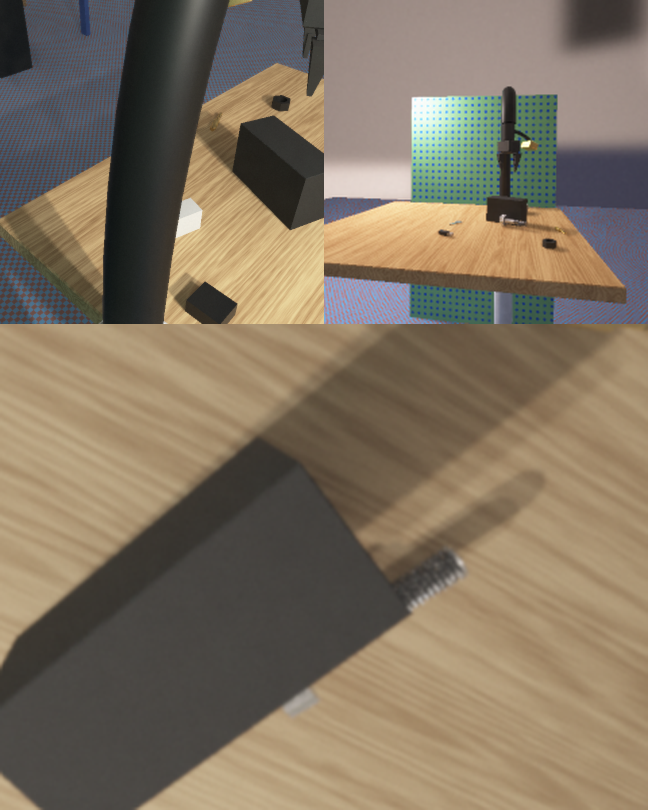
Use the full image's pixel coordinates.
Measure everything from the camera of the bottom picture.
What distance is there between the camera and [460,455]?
288 millimetres

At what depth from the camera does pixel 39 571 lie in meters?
0.255

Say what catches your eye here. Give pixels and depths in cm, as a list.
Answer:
- box [182, 643]: 18.8 cm

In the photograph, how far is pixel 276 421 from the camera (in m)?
0.264

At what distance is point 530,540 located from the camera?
0.307 meters

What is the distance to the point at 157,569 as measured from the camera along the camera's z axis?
190mm
